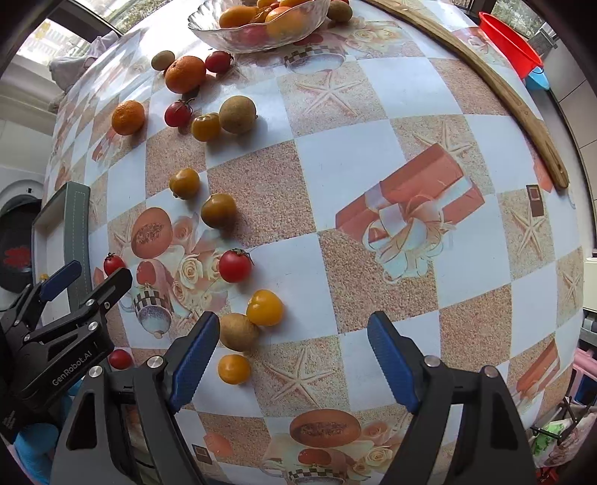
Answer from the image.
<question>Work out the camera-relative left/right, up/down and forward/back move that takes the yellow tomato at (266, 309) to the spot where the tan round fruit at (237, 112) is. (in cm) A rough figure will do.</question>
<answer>left by 2 cm, up by 12 cm, back by 0 cm</answer>
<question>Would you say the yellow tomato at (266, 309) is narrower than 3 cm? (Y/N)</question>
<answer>Y</answer>
